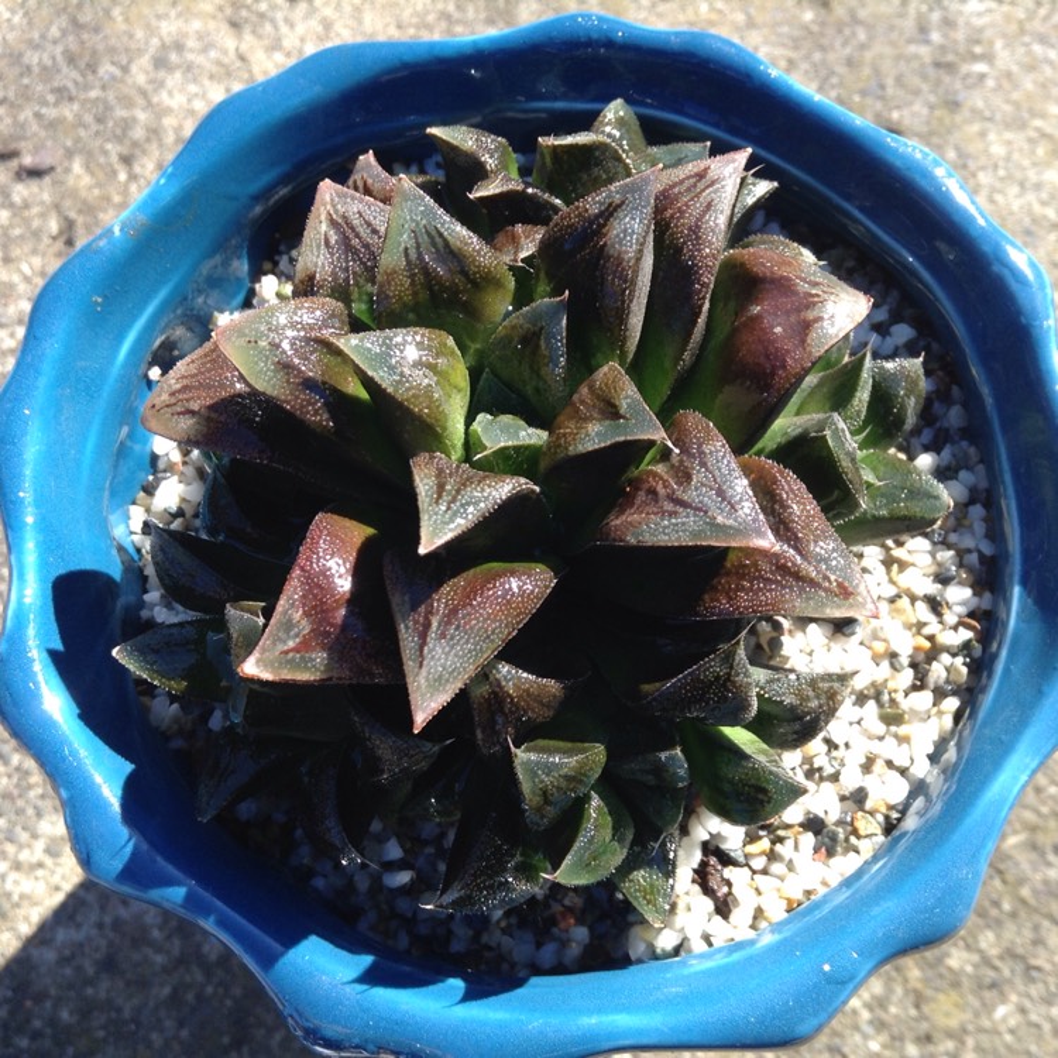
Input: The rosette of succulent leaves at pixel (x=528, y=512) — how wide is it in reality? In inches, please. Round it. Digits only.
Output: 3
Input: For a 1 inch opening, is the leaf with white speckles at pixel (x=456, y=621) narrow enough?
Output: yes
Input: Estimate the distance that separates the leaf with white speckles at pixel (x=456, y=621) and the pointed succulent leaf at pixel (x=684, y=268). In inches, please. Round it. Digits only.
Output: 2
